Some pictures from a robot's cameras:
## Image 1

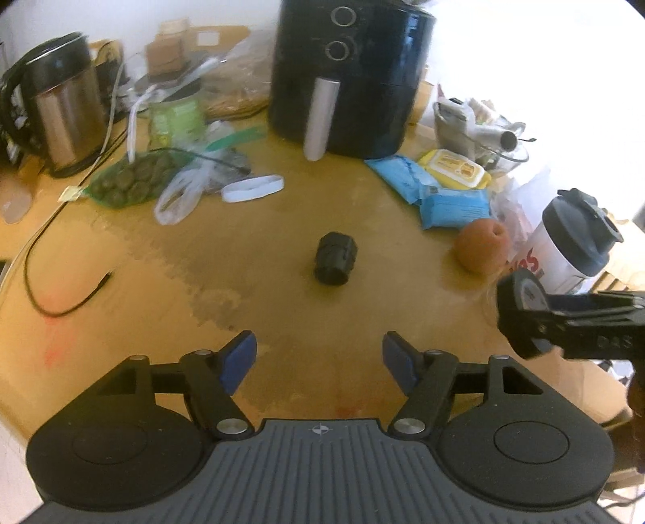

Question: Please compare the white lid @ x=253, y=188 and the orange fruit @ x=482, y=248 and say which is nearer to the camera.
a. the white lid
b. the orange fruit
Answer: b. the orange fruit

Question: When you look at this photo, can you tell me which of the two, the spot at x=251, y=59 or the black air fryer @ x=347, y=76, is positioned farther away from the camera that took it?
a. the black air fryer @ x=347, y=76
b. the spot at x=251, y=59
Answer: b. the spot at x=251, y=59

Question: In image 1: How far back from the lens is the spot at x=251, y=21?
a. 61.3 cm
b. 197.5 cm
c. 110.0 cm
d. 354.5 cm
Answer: a. 61.3 cm

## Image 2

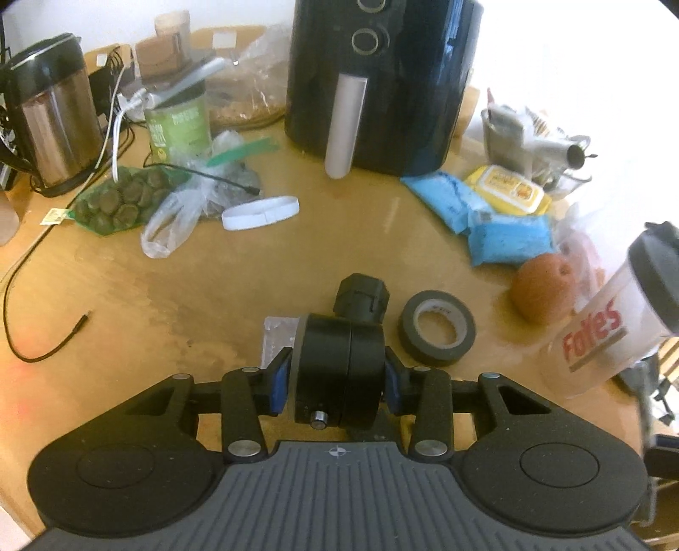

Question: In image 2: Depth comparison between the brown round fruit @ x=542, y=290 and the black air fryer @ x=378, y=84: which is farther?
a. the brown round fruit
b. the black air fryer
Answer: b. the black air fryer

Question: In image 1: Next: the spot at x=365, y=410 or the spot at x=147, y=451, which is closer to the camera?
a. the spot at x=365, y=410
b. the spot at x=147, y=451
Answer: b. the spot at x=147, y=451

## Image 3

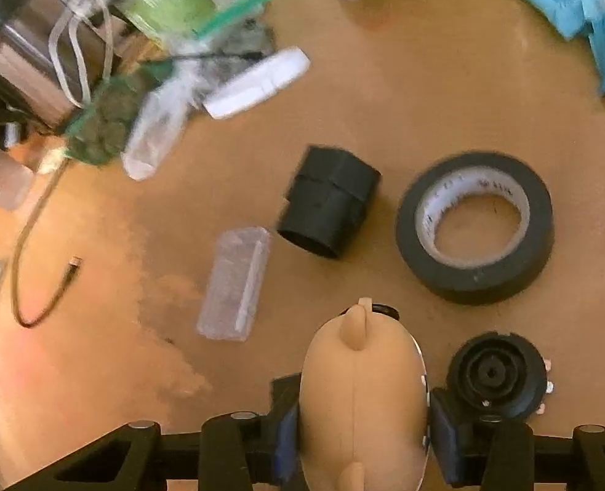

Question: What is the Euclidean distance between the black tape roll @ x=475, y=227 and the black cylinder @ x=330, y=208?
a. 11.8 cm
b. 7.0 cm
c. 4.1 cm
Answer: b. 7.0 cm

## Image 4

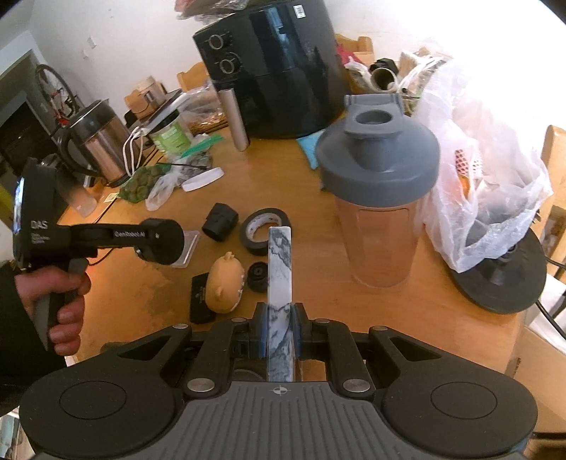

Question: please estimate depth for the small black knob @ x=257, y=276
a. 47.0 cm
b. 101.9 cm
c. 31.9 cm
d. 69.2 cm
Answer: c. 31.9 cm

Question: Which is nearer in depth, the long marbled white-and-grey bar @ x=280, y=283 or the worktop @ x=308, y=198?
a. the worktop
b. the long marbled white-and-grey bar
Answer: b. the long marbled white-and-grey bar

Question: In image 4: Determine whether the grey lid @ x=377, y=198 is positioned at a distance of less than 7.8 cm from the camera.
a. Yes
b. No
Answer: b. No

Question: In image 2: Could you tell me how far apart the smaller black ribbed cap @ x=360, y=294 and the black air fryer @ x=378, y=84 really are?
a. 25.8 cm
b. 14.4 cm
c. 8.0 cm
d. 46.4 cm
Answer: a. 25.8 cm

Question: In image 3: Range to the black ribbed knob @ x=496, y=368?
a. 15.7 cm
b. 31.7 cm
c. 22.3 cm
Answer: a. 15.7 cm

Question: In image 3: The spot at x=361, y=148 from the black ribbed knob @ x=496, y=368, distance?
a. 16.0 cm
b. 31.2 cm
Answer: a. 16.0 cm

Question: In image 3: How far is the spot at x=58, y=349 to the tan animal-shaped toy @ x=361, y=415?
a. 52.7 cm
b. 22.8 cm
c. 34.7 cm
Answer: c. 34.7 cm

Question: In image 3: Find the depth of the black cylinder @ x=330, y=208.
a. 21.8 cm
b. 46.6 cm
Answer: a. 21.8 cm

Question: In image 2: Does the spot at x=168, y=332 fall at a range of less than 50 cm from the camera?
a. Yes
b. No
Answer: a. Yes

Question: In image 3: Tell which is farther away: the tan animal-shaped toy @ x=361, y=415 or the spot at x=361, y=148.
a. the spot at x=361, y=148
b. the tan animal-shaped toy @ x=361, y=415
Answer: a. the spot at x=361, y=148

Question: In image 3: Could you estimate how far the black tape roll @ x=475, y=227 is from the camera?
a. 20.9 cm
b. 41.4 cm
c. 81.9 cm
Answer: a. 20.9 cm

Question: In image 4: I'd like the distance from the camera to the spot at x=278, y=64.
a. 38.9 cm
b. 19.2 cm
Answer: a. 38.9 cm

